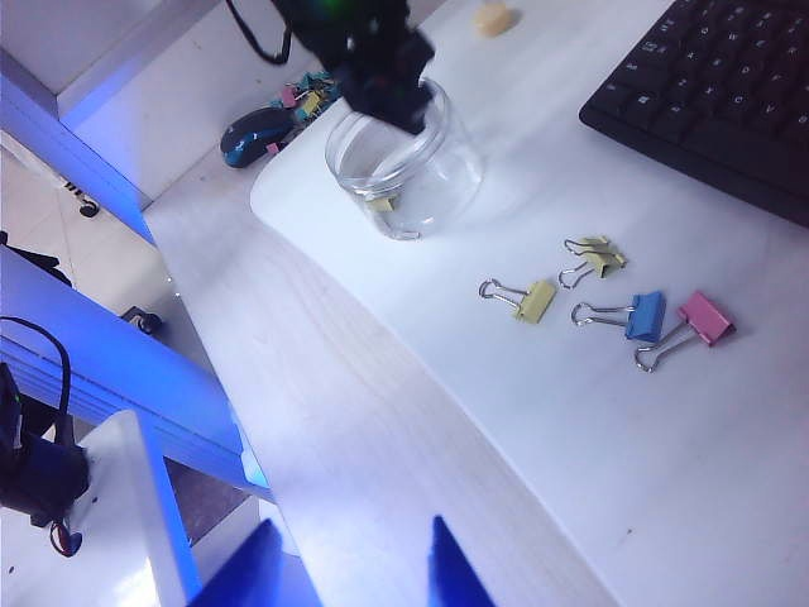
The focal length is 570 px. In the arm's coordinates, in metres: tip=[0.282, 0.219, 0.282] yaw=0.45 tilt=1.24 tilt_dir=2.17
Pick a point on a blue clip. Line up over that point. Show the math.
Blue clip: at (647, 310)
Going straight down, the gripper lands: below the picture
Error right in the picture ≈ 0.059 m
Error up in the picture ≈ 0.159 m
Picture right, in the arm's axes = (cos(yaw), sin(yaw)) = (cos(0.45), sin(0.45)) = (0.900, 0.435)
Picture up, in the arm's axes = (-sin(yaw), cos(yaw)) = (-0.435, 0.900)
Move = error right * picture right + error up * picture up = 0.059 * (0.900, 0.435) + 0.159 * (-0.435, 0.900) = (-0.016, 0.169) m
Target = tip + move = (0.282, 0.219) + (-0.016, 0.169) = (0.266, 0.388) m
Length of the move = sqrt((-0.016)^2 + 0.169^2) = 0.170 m
Lined up before the move (within 0.02 m)? 0.170 >= 0.02, so no
